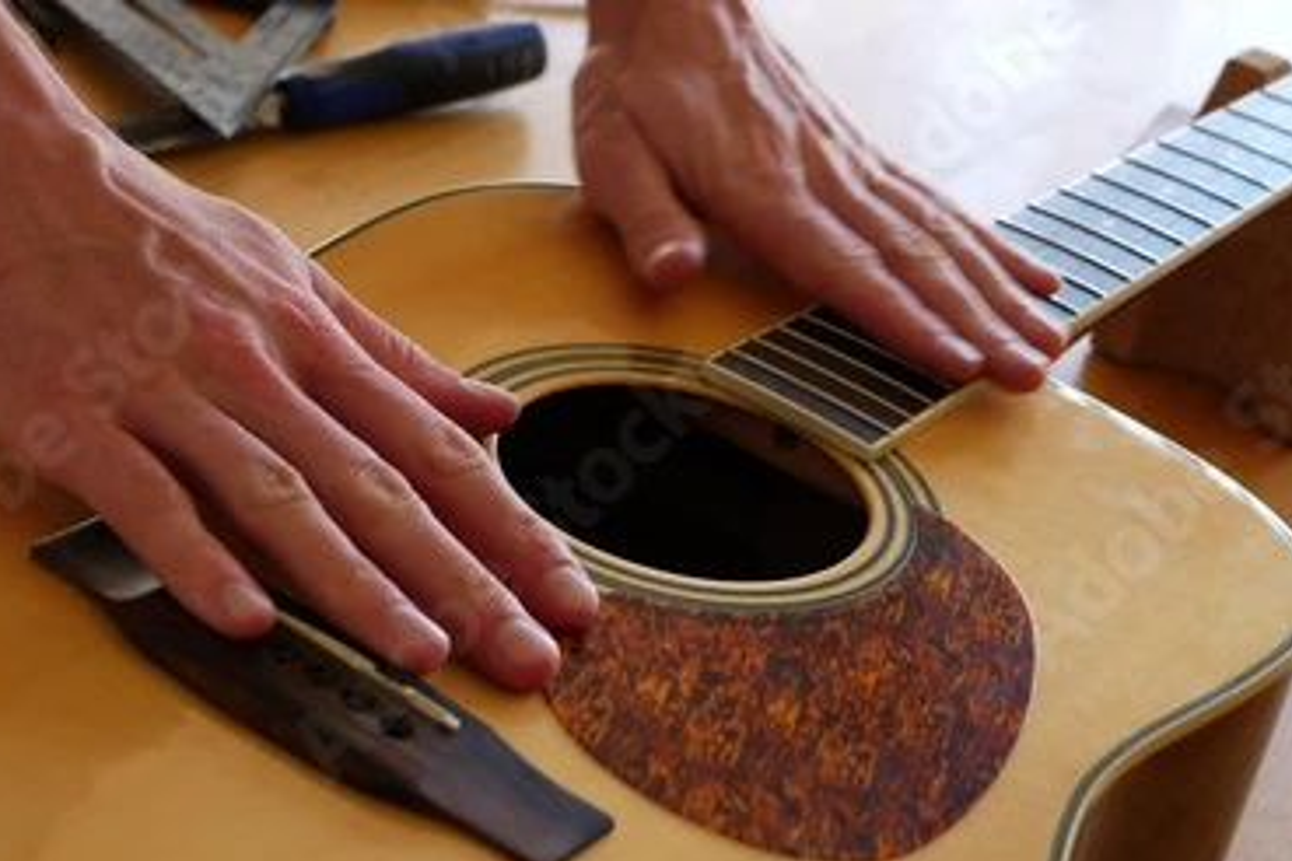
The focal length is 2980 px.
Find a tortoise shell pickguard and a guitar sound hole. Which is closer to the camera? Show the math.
Tortoise shell pickguard: at (814, 705), depth ~ 69.6 cm
Guitar sound hole: at (681, 484), depth ~ 83.4 cm
Comparison: 69.6 < 83.4
Closer to the camera: tortoise shell pickguard
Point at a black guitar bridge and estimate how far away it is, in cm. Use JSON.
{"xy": [341, 708], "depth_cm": 67.8}
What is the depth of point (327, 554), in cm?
69.4
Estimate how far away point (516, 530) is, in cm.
71.3
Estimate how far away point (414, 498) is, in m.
0.71
